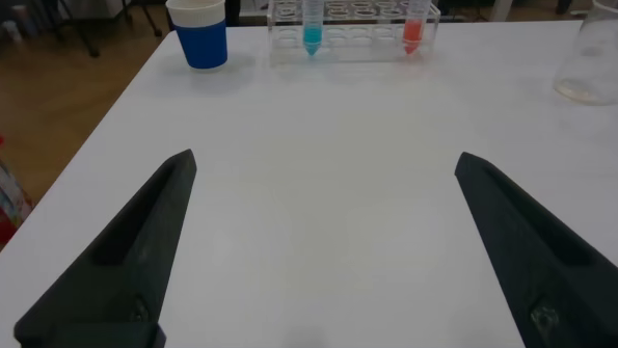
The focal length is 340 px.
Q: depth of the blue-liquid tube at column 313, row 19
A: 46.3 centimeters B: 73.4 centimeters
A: A
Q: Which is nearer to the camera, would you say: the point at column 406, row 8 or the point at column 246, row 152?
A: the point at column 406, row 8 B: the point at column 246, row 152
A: B
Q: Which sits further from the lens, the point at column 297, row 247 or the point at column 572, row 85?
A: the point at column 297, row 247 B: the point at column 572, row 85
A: B
